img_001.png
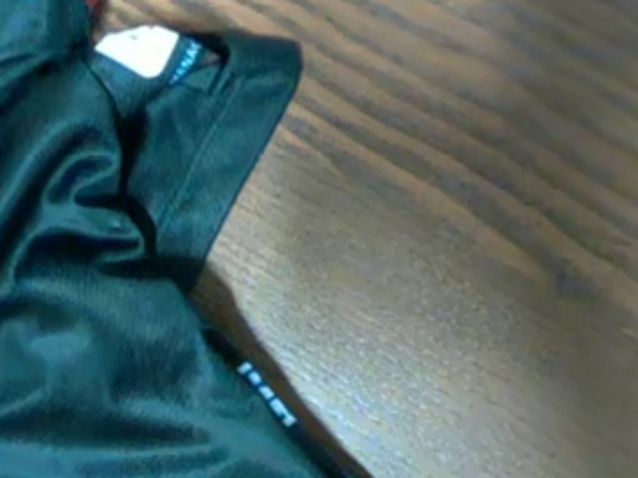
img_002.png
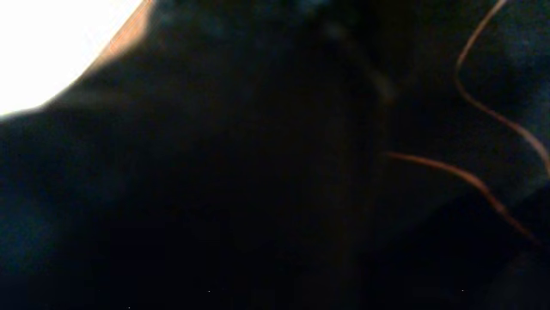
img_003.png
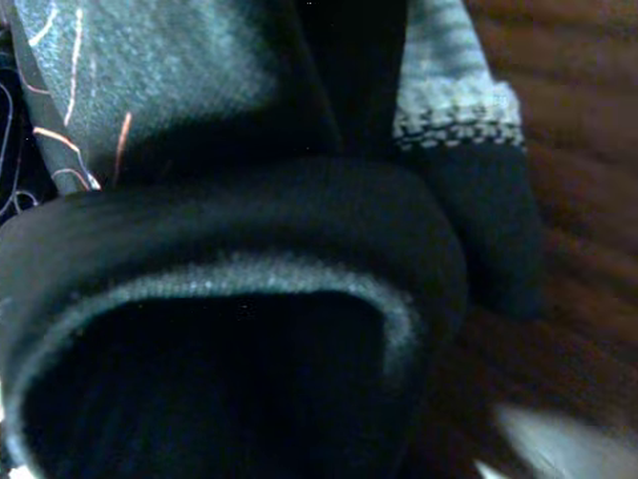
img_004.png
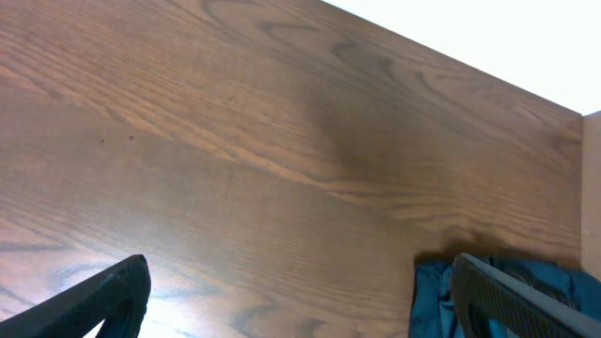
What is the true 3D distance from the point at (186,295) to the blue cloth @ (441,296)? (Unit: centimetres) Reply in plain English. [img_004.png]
Looks like 36.1 centimetres.
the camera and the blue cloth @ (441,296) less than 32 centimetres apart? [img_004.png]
nope
